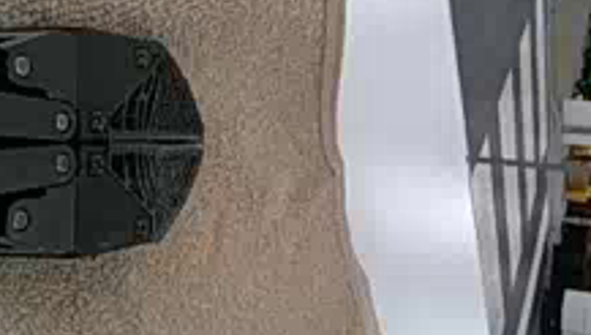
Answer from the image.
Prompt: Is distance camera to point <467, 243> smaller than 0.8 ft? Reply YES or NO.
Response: NO

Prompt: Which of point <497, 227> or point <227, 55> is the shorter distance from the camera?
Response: point <227, 55>

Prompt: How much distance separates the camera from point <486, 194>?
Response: 14.3 ft

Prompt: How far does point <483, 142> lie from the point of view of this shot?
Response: 13.8 ft

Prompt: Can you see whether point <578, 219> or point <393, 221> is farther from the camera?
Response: point <578, 219>

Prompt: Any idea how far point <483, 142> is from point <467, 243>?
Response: 12.4 ft

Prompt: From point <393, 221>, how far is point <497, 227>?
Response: 15.4 ft

